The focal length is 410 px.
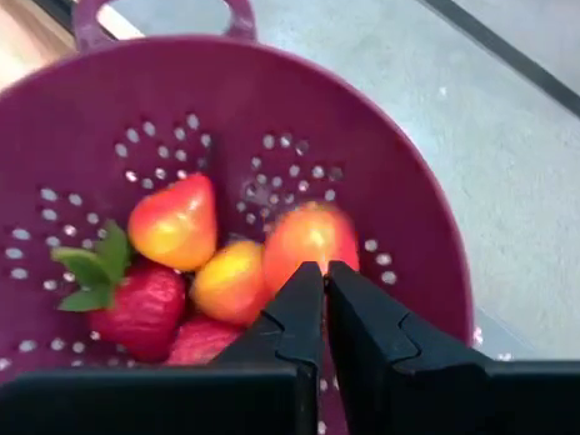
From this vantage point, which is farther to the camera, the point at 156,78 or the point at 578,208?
the point at 578,208

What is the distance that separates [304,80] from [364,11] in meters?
1.457

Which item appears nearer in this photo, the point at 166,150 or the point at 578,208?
the point at 166,150

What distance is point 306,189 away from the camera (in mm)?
156

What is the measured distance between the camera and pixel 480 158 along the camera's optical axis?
128.5 centimetres

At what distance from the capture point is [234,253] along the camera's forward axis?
0.144 m

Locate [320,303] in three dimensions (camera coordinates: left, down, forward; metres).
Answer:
(-0.006, 0.017, 0.081)

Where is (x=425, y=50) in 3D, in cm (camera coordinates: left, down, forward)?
(-46.0, -56.7, 137.3)

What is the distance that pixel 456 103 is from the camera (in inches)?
52.36

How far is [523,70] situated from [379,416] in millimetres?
1626

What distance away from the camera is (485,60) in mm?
1381

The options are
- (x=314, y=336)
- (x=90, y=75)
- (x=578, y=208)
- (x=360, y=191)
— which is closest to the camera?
(x=314, y=336)

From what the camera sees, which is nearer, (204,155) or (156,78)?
(156,78)

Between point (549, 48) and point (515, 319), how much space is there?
37.84 inches

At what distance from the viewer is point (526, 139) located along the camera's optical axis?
1314mm

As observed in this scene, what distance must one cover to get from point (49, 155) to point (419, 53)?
1.446 meters

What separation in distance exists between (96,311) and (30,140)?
59mm

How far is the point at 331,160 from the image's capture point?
0.470 ft

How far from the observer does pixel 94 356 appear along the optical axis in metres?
0.148

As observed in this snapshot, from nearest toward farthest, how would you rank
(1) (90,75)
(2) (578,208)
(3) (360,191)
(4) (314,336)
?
(4) (314,336) → (1) (90,75) → (3) (360,191) → (2) (578,208)

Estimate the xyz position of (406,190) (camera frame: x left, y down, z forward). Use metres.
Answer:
(-0.036, -0.008, 0.124)

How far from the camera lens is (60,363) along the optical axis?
0.459 feet

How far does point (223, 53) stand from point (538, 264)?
134.1cm
